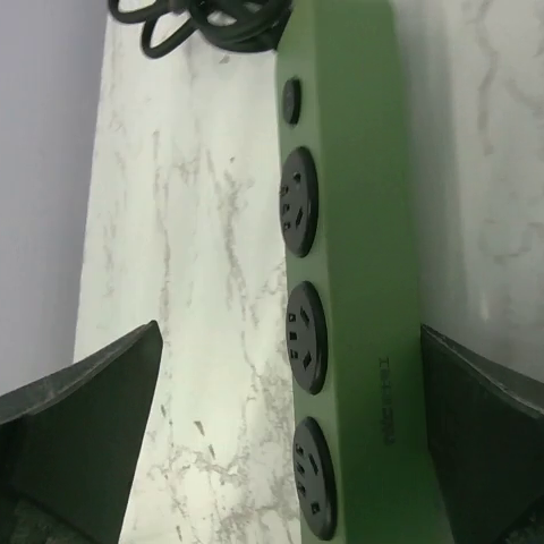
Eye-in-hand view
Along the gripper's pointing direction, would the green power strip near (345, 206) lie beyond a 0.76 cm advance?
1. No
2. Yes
2.

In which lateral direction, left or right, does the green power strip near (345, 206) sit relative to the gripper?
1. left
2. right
2.

